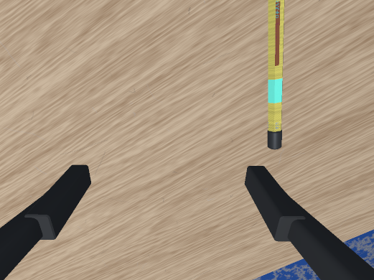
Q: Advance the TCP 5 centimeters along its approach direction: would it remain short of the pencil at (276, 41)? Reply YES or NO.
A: NO
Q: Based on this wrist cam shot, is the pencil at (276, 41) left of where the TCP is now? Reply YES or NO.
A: NO
